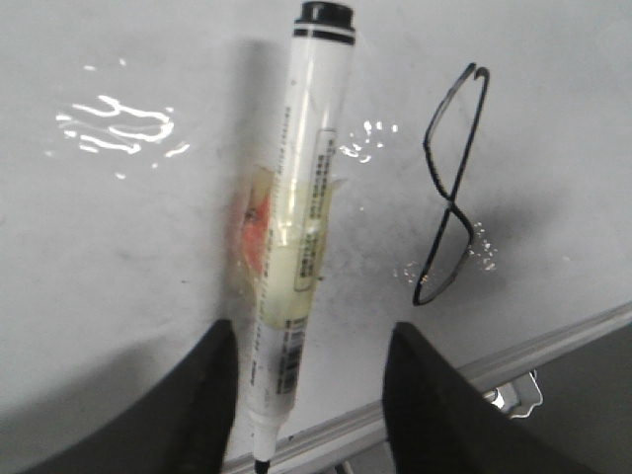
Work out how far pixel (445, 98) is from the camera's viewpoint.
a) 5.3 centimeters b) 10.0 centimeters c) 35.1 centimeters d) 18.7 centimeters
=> d
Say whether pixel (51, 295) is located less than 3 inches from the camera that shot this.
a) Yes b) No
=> b
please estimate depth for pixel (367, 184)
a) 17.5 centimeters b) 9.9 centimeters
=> a
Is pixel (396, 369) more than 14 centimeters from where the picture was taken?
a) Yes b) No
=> b
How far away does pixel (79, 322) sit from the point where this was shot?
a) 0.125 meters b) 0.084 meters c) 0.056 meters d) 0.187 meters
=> a
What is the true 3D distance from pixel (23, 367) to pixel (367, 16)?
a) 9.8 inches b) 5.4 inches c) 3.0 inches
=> b
